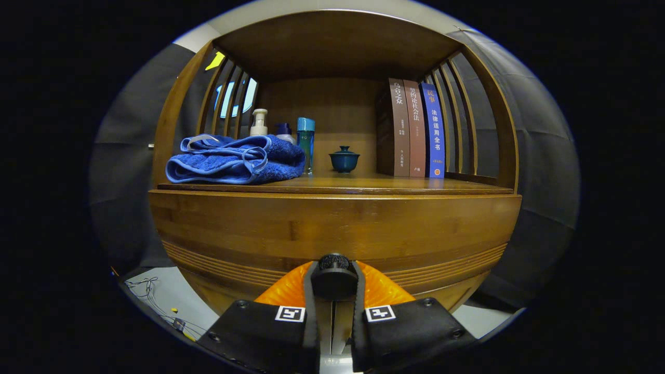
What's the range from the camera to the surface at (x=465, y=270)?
6.0 in or so.

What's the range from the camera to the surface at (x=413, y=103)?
11.7 in or so.

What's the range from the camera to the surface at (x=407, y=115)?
12.0 in or so.

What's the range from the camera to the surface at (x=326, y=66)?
14.3 in or so.

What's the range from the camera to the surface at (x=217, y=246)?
5.7 in or so.

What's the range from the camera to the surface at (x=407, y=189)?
6.0 in or so.

